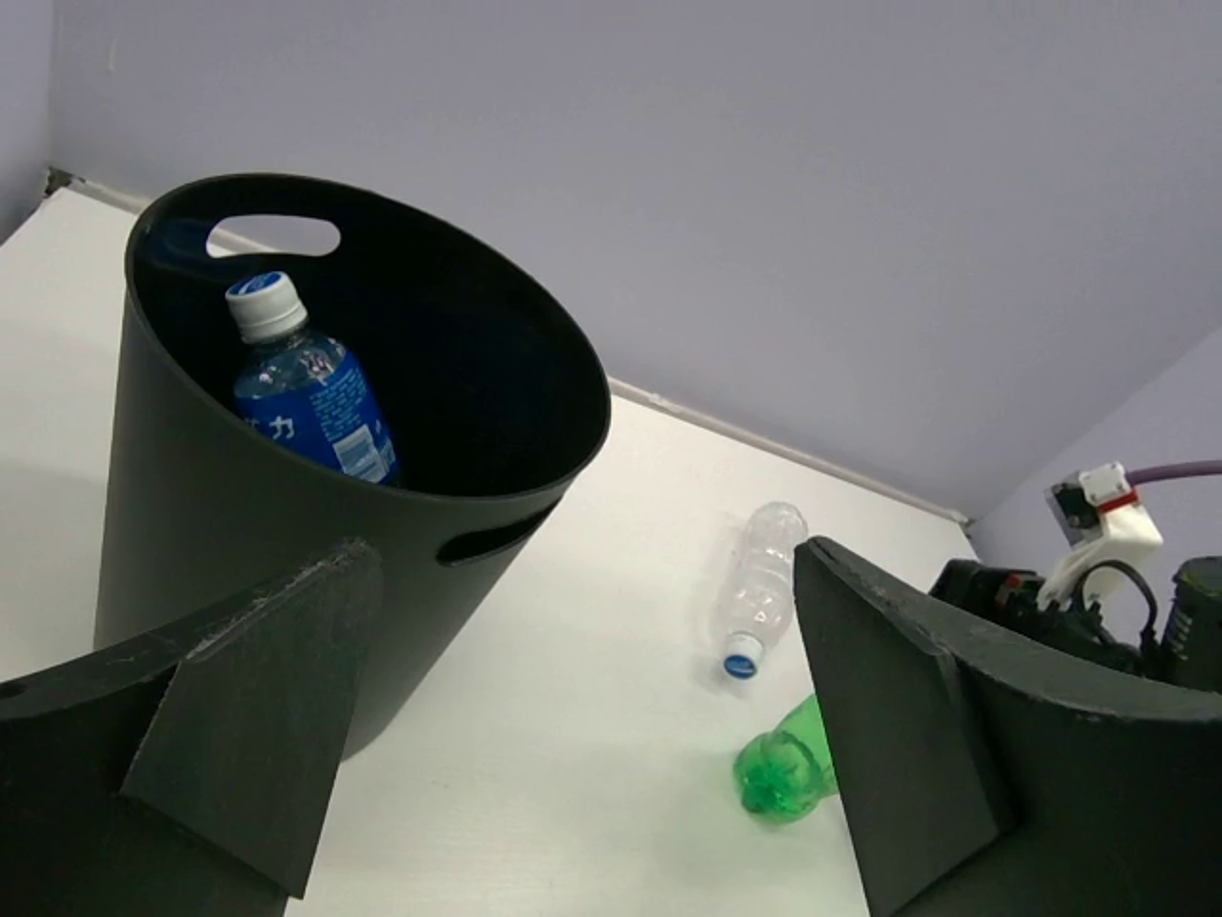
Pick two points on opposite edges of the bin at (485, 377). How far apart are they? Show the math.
Actual span ≈ 15.7 cm
Opposite edges: (120, 370), (526, 541)
Apparent span = √((526 − 120)² + (541 − 370)²) = 441 px
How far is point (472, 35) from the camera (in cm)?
61.4
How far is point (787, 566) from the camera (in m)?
0.668
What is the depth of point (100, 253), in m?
0.586
